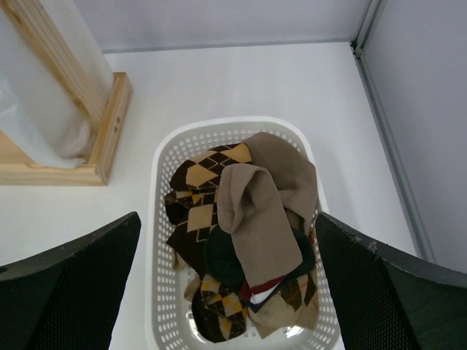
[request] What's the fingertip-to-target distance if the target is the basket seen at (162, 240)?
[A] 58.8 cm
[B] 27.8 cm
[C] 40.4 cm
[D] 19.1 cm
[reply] [B] 27.8 cm
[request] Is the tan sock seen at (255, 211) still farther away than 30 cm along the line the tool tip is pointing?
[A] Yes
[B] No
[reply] [B] No
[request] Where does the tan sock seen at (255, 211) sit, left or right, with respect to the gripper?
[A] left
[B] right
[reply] [B] right
